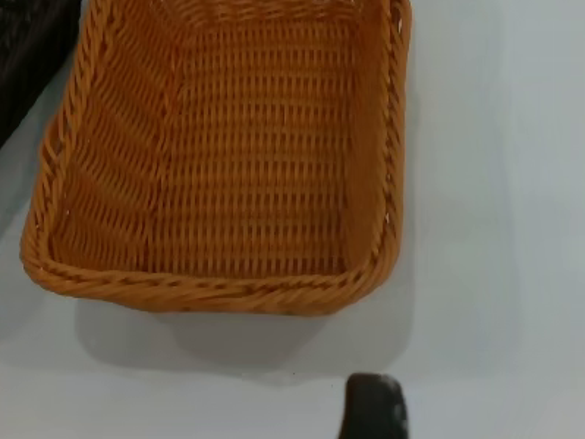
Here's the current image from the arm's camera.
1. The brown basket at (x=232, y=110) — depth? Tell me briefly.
Depth: 60 cm.
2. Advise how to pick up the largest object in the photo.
Grip it firmly by its thick braided rim and lift it gently, keeping it level.
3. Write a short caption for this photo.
An empty brown woven basket sits on a plain white surface.
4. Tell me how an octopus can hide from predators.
An octopus can change its skin's colour and texture to blend in with its surroundings.
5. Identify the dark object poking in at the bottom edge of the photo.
The tip of the gripper
